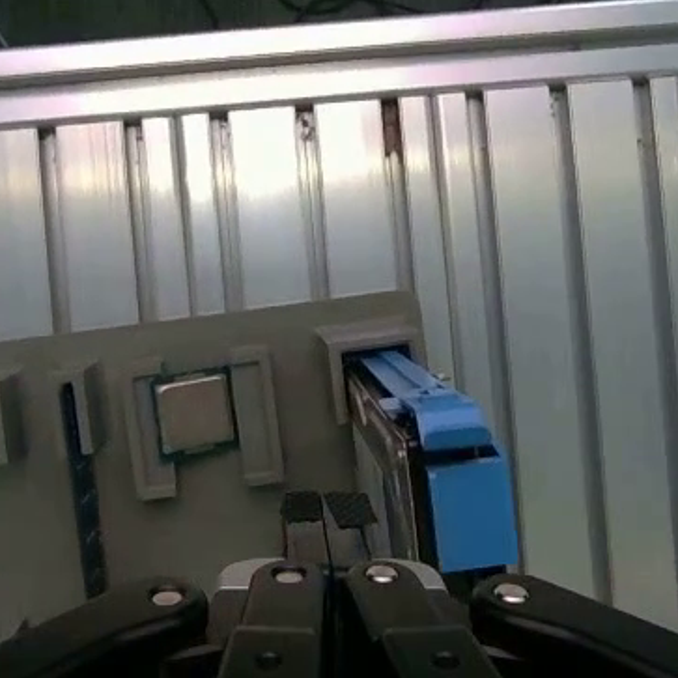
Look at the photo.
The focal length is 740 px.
1. When the blue bracket is spotted after the small silver chip at (193, 404) during a straight side-to-side glance across the photo, toward which side, right or left, is the glance moving?
Right
2. A crop window starts centred on the image; to bring it closer to the small silver chip at (193, 404), should it slide right or left?
Left
3. Moving the blue bracket the least distance sideways to touch a side border, which border, left or right, would it touch?
Right
